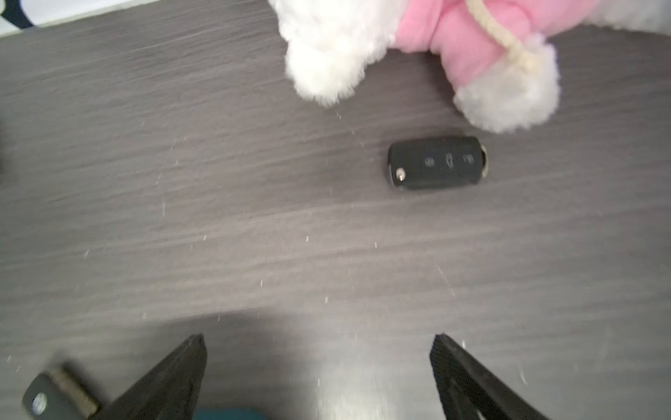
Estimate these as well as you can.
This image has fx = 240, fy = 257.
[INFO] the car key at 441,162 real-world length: 0.070 metres
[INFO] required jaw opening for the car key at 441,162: 0.035 metres
